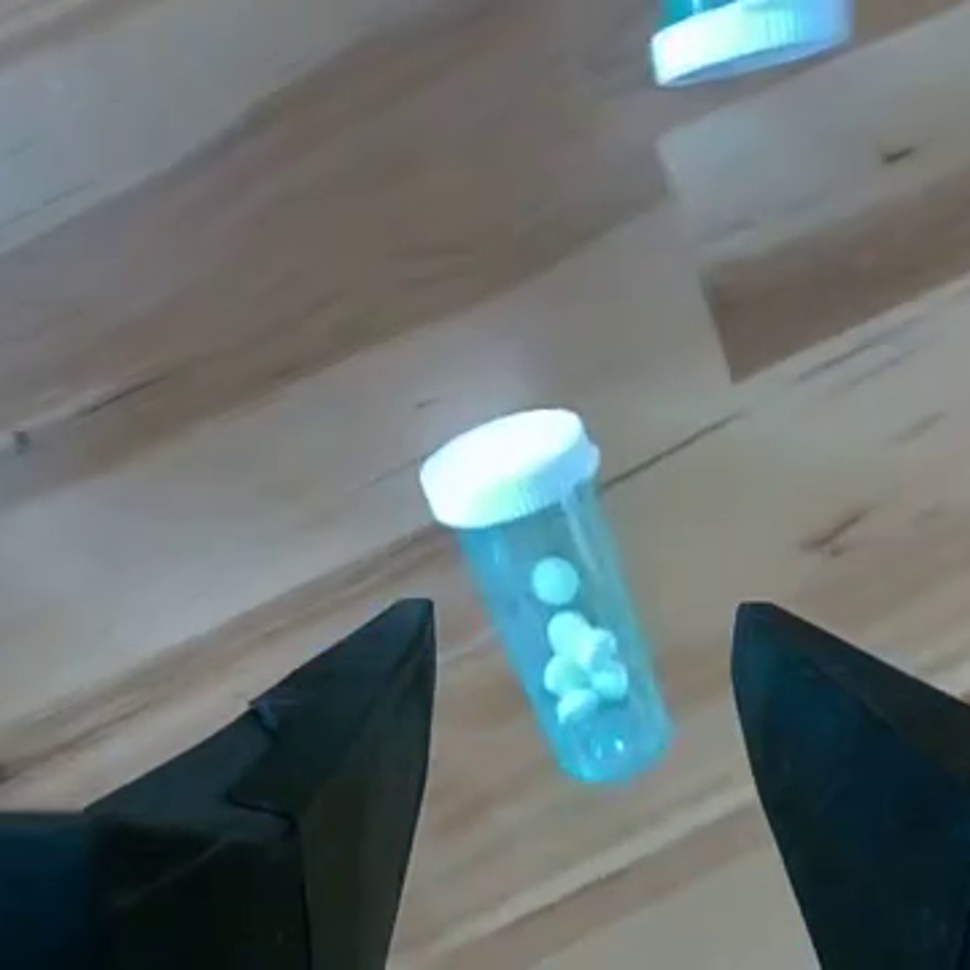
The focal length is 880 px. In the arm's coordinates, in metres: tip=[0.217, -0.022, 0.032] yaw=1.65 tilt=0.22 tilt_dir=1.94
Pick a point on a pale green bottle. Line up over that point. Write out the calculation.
Pale green bottle: at (556, 607)
Spot straight below the gripper: (529, 537)
Gap right in the image ~ 0.005 m
Gap up in the image ~ -0.013 m
Image right, in the arm's axes = (cos(yaw), sin(yaw)) = (cos(1.65), sin(1.65)) = (-0.079, 0.997)
Image up, in the arm's axes = (-sin(yaw), cos(yaw)) = (-0.997, -0.079)
Move = gap right * image right + gap up * image up = 0.005 * (-0.079, 0.997) + (-0.013) * (-0.997, -0.079) = (0.013, 0.006) m
Goal = tip + move = (0.217, -0.022) + (0.013, 0.006) = (0.230, -0.016) m
Distance to move = sqrt(0.013**2 + 0.006**2) = 0.014 m
Already lined up (within 0.02 m)? 0.014 < 0.02, so yes
